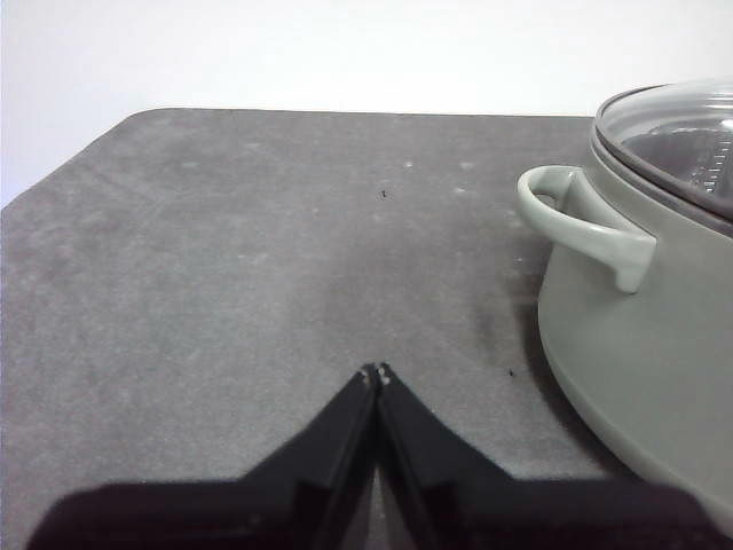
I need the actual distance from the surface at [481, 417] to the surface at [194, 155], not the on-screen one. (Unit: millimetres) Number only.
Answer:
464
distance from the surface at [298, 115] to the surface at [708, 320]? (Unit: millimetres) Number only.
Answer:
642
Depth estimate for the surface at [701, 490], please. (Unit: millimetres) Number only.
Answer:
191
Which one is farther, camera-wise: the surface at [194, 155] or the surface at [481, 417]?
Answer:
surface at [194, 155]
From where this photo was taken, how far away is the surface at [81, 359]? (Unit: millimetres) Number only.
Answer:
306
What's the distance to the surface at [708, 320] from the camera position? (Unit: millimetres) Number only.
Answer:
177
Find the depth of the surface at [68, 249]. (Unit: millimetres) Number only.
Answer:
412
For this image, determine the depth of the surface at [298, 115]. (Unit: millimetres) Number only.
Answer:
730
